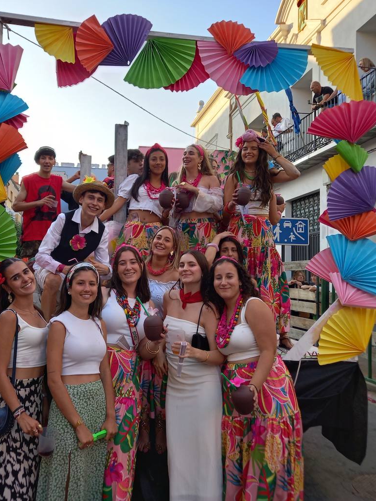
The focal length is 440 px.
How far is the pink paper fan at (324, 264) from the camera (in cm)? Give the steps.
Opposite edges: (330, 248), (310, 272)
Actual span ≈ 24.7 cm
Span in the image = √((330 − 310)² + (272 − 248)²) = 31 px
Distance from the camera = focal length × actual span ÷ span in the image = 440 × 24.7 ÷ 31 = 350.6 cm
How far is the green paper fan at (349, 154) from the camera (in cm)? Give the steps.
Opposite edges: (339, 140), (363, 166)
Actual span ≈ 28.2 cm
Span in the image = √((363 − 339)² + (166 − 140)²) = 35 px
Distance from the camera = focal length × actual span ÷ span in the image = 440 × 28.2 ÷ 35 = 354.5 cm
